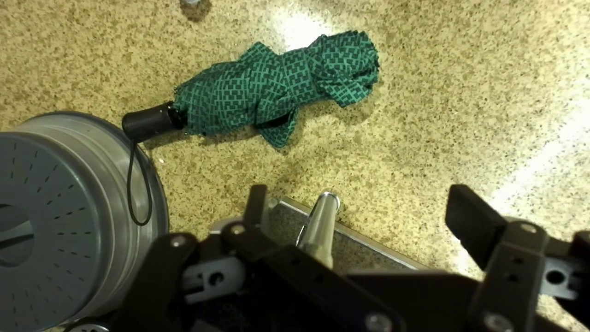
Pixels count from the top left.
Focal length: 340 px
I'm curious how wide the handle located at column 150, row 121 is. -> 1.2 inches.
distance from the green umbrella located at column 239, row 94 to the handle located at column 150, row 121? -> 4.4 inches.
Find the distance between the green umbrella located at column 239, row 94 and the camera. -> 12.8 inches.
